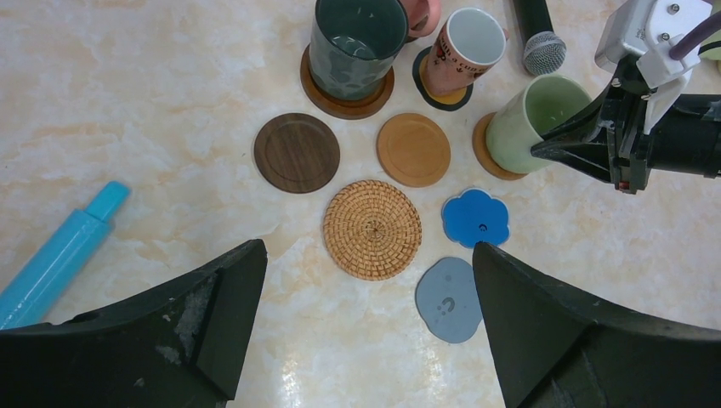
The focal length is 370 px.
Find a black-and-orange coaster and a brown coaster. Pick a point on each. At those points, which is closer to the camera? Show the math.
Black-and-orange coaster: at (449, 102), depth ≈ 45.7 cm
Brown coaster: at (371, 221), depth ≈ 39.4 cm
Compare the depths: 39.4 < 45.7
Closer: brown coaster
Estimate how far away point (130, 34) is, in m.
0.379
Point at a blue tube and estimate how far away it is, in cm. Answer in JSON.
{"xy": [33, 291], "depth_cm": 28.5}
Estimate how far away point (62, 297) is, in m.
0.313
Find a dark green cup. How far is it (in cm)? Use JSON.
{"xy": [359, 34], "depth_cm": 40.6}
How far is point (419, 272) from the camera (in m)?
0.399
